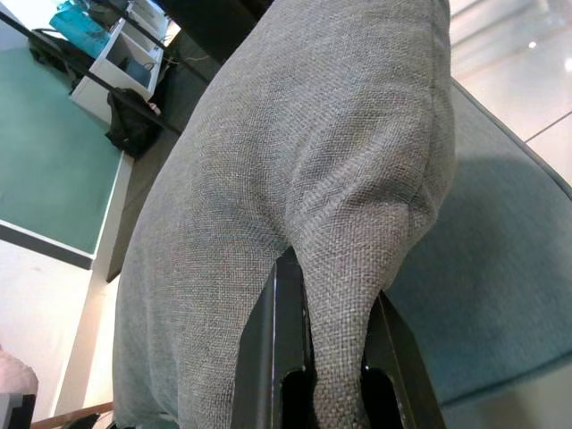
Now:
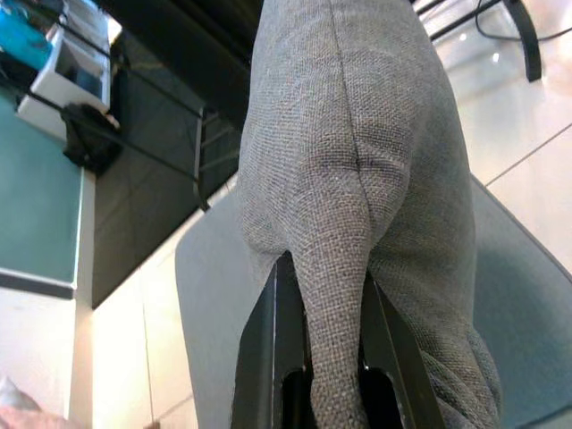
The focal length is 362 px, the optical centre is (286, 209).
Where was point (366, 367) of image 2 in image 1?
on the gripper
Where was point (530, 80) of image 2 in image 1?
out of view
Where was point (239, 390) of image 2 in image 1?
on the gripper
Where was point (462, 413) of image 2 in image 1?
on the gripper
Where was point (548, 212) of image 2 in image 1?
out of view
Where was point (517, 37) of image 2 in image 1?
out of view
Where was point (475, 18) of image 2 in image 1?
out of view
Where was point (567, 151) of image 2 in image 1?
out of view
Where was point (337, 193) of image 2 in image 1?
moved
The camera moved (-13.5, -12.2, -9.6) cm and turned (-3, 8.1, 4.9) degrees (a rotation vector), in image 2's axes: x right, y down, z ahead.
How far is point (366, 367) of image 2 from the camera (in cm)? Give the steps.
In image 1: it moves with the camera, so can't triangulate
Estimated depth ≈ 6.2 cm
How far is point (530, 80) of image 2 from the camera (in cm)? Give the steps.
In image 1: out of view, so can't triangulate
Estimated depth ≈ 84.4 cm
